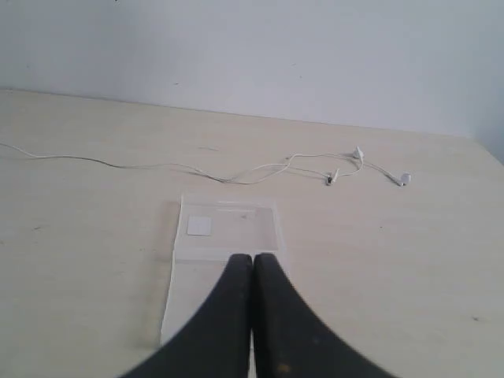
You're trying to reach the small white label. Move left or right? Left
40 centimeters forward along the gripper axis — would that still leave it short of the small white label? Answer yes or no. No
